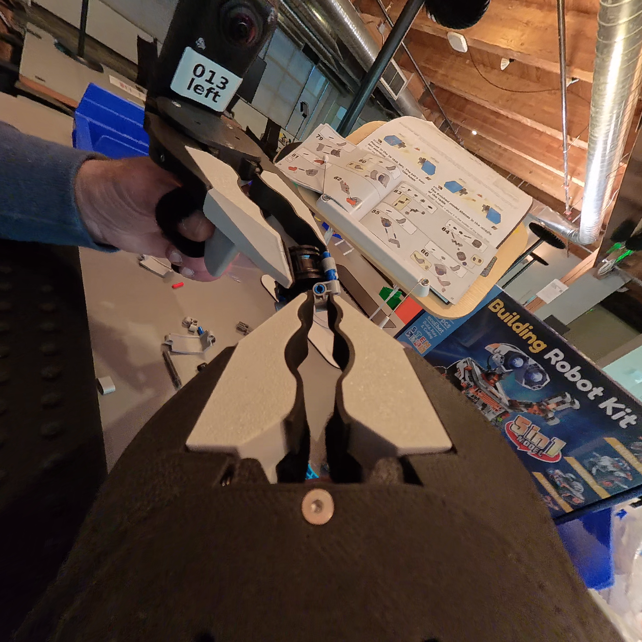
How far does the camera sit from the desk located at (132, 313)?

28.5cm

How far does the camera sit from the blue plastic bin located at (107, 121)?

44.8cm

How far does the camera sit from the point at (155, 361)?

26.2cm

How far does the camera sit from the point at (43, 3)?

387.1cm

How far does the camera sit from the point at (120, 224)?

20.7cm

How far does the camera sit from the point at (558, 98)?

350.2cm

